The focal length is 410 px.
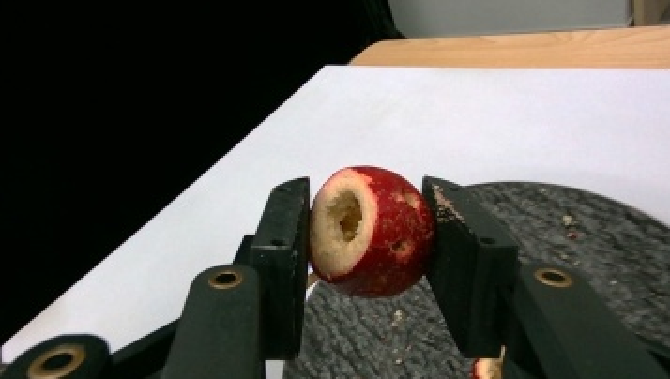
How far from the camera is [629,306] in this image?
178 mm

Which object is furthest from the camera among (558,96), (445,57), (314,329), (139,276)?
(445,57)

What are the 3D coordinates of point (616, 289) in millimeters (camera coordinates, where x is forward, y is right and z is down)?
(185, 128, 46)

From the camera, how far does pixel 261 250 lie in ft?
0.231

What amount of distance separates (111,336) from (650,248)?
394 millimetres

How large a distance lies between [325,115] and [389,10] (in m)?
0.680

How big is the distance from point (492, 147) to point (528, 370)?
27.1 centimetres

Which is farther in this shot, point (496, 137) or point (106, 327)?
point (106, 327)

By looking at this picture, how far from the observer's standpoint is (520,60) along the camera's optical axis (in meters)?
0.397

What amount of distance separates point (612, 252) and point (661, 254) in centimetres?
1.9

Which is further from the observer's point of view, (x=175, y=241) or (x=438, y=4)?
(x=438, y=4)

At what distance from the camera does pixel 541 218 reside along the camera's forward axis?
0.226 m

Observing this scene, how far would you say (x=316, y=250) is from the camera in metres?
0.091

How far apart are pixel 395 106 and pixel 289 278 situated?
1.217 feet

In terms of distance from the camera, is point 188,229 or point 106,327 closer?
point 106,327

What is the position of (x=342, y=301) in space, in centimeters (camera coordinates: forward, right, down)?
(25.1, 0.5, 6.8)

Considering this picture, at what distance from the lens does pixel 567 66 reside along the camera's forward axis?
363 mm

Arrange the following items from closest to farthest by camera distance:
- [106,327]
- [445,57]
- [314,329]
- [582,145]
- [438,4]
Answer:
1. [314,329]
2. [582,145]
3. [106,327]
4. [445,57]
5. [438,4]

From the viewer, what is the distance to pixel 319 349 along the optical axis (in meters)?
0.234

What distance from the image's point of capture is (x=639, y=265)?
18.5cm

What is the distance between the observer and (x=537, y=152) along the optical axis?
287 millimetres

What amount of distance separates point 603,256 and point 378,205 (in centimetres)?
16.9

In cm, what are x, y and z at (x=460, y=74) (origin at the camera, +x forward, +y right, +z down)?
(40.4, 12.6, -11.6)
